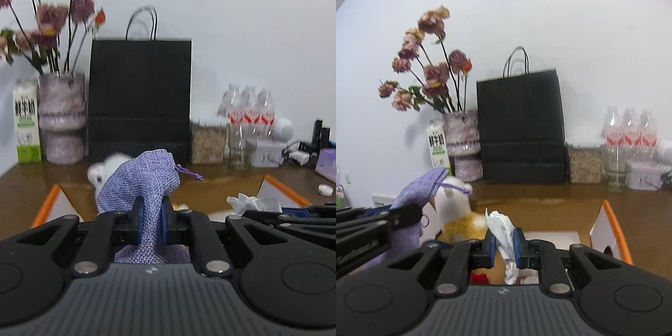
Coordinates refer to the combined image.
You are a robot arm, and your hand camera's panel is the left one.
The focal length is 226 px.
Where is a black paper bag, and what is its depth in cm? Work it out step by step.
Position in the image: (139, 98)
Opposite edges: (88, 99), (190, 102)
Span in the image = √((190 − 88)² + (102 − 99)²) = 102 px
Real span ≈ 25.3 cm
Depth = focal length × real span ÷ span in the image = 226 × 25.3 ÷ 102 = 56.1 cm
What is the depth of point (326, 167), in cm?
49.2
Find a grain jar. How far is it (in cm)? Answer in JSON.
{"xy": [207, 140], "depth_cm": 59.0}
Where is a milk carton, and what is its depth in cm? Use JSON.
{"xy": [26, 125], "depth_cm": 55.2}
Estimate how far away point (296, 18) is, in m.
0.609
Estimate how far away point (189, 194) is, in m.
0.329
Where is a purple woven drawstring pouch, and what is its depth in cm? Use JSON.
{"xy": [139, 179], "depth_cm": 15.2}
